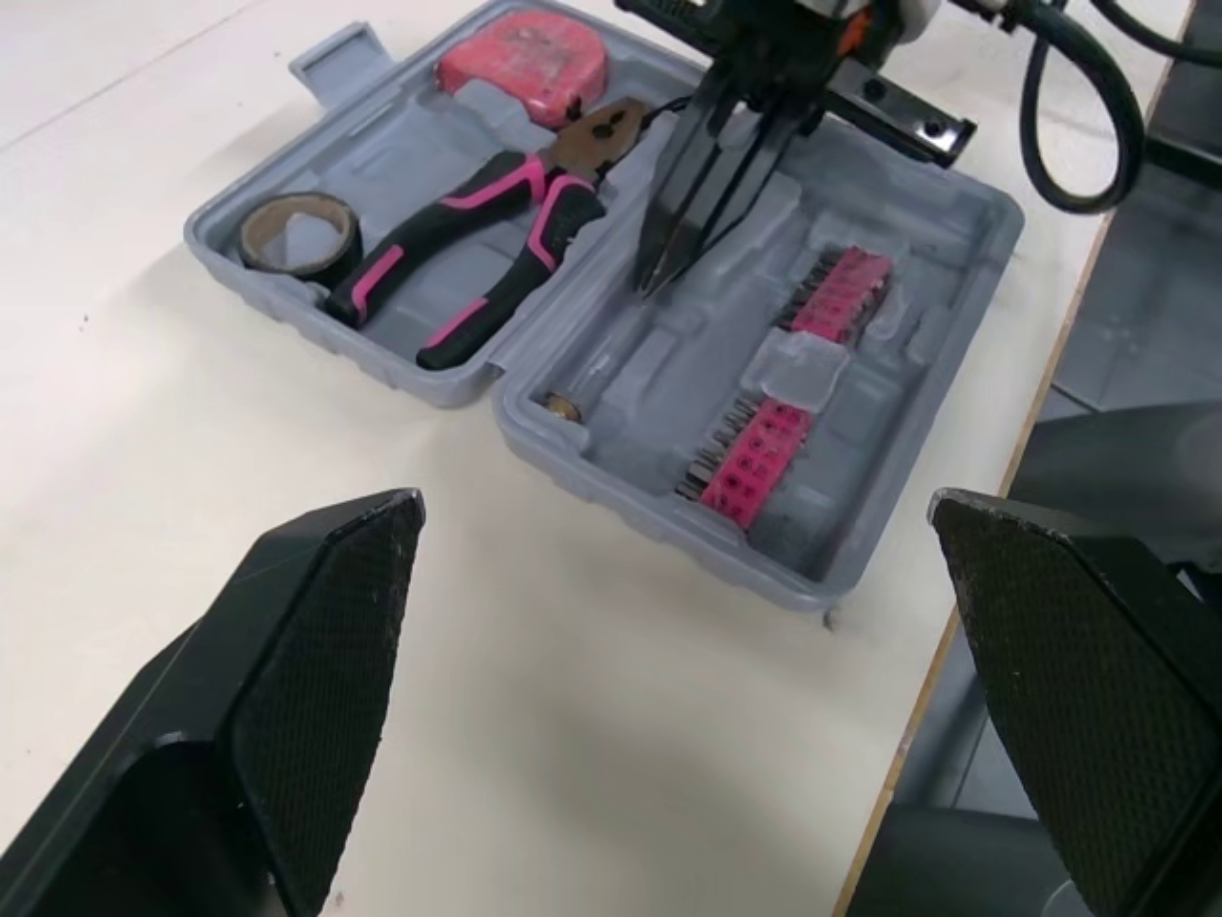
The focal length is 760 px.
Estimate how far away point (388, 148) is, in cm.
29.5
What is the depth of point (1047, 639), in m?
0.078
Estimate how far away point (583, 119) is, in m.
0.305
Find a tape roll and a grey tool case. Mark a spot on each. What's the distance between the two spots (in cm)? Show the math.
Tape roll: at (281, 239), depth ≈ 26.8 cm
Grey tool case: at (663, 363), depth ≈ 25.2 cm
Difference in the image plane ≈ 14.3 cm
Depth difference = 26.8 - 25.2 = 1.6 cm
Distance = √(difference in the image plane² + depth difference²) = √(14.3² + 1.6²) = 14.4 cm
